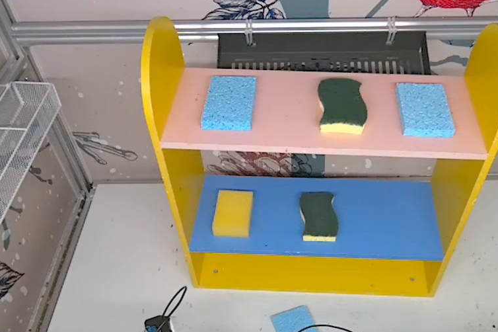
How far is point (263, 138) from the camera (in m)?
0.738
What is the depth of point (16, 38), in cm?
93.8
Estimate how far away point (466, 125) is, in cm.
74.8
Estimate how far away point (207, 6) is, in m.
0.943
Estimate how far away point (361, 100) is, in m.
0.753
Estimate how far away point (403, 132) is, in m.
0.731
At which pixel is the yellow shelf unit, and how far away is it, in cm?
(283, 179), 126.0 cm
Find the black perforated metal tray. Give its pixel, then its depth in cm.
(267, 50), 95.8 cm
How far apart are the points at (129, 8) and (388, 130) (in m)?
0.571
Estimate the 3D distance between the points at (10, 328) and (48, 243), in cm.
24.3
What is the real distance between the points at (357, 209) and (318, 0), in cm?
41.9
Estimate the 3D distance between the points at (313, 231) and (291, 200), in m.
0.095
